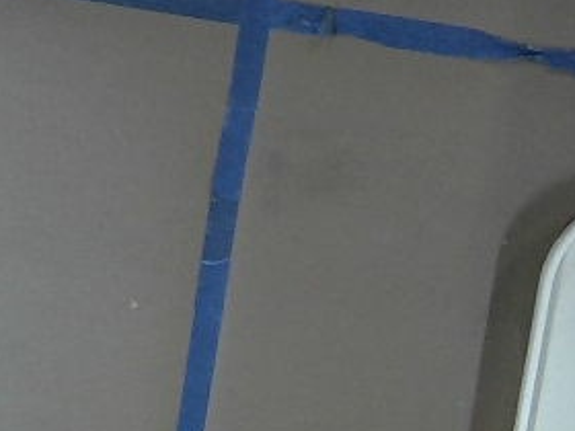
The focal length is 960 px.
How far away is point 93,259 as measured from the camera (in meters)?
0.325

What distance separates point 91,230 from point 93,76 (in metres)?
0.051

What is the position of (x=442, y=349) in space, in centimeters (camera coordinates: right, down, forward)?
(5.5, 4.8, 33.7)

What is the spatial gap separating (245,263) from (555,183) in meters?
0.109

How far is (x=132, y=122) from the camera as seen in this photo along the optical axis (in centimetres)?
31.8

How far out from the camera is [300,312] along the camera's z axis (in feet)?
1.090

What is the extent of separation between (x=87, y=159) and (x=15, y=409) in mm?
93

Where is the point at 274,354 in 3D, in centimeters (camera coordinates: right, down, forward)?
(-0.5, 4.9, 33.4)

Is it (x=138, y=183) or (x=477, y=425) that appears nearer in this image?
(x=138, y=183)

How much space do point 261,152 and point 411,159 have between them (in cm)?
5.1

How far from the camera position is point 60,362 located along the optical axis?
330mm

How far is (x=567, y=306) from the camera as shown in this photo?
1.104ft

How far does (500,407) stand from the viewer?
343mm

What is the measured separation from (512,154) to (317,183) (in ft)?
0.218

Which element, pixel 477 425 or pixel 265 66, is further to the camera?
pixel 477 425

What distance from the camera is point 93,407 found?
33.3cm

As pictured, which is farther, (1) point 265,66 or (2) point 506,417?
(2) point 506,417

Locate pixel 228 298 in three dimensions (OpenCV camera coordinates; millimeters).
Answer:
(-20, 29, 330)

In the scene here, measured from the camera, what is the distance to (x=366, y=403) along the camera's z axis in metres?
0.339

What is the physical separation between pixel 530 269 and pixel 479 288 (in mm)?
19

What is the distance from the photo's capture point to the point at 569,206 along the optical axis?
0.333 meters
